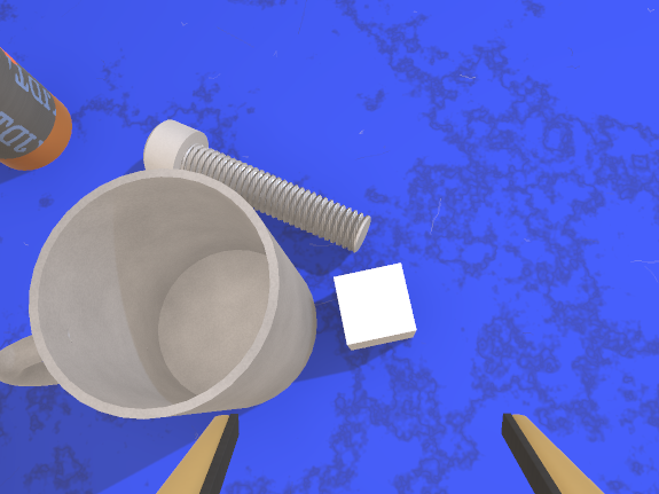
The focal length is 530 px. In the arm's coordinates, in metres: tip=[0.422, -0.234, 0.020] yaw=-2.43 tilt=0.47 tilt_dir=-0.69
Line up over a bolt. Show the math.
Bolt: at (255, 185)
Where the gripper would land: (376, 409)
Offset right in the picture ≈ -0.057 m
Offset up in the picture ≈ 0.106 m
Picture right, in the arm's axes = (cos(yaw), sin(yaw)) = (cos(-2.43), sin(-2.43)) = (-0.757, -0.653)
Picture up, in the arm's axes = (-sin(yaw), cos(yaw)) = (0.653, -0.757)
Move = offset right * picture right + offset up * picture up = -0.057 * (-0.757, -0.653) + 0.106 * (0.653, -0.757) = (0.112, -0.043) m
Target = tip + move = (0.422, -0.234) + (0.112, -0.043) = (0.534, -0.277) m
Distance to move = sqrt(0.112^2 + (-0.043)^2) = 0.120 m
Lined up before moving (within 0.02 m)? 0.120 >= 0.02, so no
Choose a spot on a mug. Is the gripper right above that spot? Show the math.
Mug: at (163, 303)
Where the gripper would land: (376, 409)
Offset right in the picture ≈ -0.107 m
Offset up in the picture ≈ 0.052 m
Picture right, in the arm's axes = (cos(yaw), sin(yaw)) = (cos(-2.43), sin(-2.43)) = (-0.757, -0.653)
Picture up, in the arm's axes = (-sin(yaw), cos(yaw)) = (0.653, -0.757)
Move = offset right * picture right + offset up * picture up = -0.107 * (-0.757, -0.653) + 0.052 * (0.653, -0.757) = (0.115, 0.031) m
Target = tip + move = (0.422, -0.234) + (0.115, 0.031) = (0.537, -0.203) m
Distance to move = sqrt(0.115^2 + 0.031^2) = 0.119 m
Lined up (within 0.02 m)? 0.119 >= 0.02, so no
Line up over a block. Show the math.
Block: at (375, 306)
Where the gripper would land: (376, 409)
Offset right in the picture ≈ 0.000 m
Offset up in the picture ≈ 0.045 m
Picture right, in the arm's axes = (cos(yaw), sin(yaw)) = (cos(-2.43), sin(-2.43)) = (-0.757, -0.653)
Picture up, in the arm's axes = (-sin(yaw), cos(yaw)) = (0.653, -0.757)
Move = offset right * picture right + offset up * picture up = 0.000 * (-0.757, -0.653) + 0.045 * (0.653, -0.757) = (0.029, -0.034) m
Target = tip + move = (0.422, -0.234) + (0.029, -0.034) = (0.451, -0.268) m
Distance to move = sqrt(0.029^2 + (-0.034)^2) = 0.045 m
Lined up before moving (within 0.02 m)? 0.045 >= 0.02, so no
